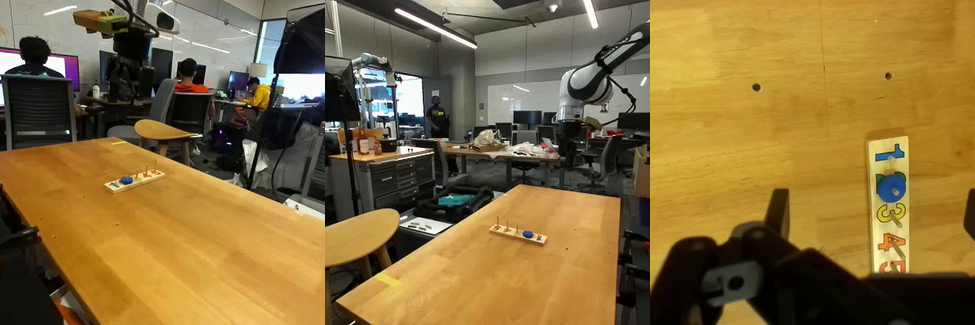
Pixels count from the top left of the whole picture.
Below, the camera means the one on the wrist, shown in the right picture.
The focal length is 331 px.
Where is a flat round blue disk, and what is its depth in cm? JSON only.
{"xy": [886, 185], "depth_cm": 43.2}
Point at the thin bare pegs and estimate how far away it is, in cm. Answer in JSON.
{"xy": [897, 221], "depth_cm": 44.1}
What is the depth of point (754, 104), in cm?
39.2
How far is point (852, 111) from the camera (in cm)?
41.5
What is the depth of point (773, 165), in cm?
41.6
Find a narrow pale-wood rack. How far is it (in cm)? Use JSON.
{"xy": [880, 166], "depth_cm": 43.3}
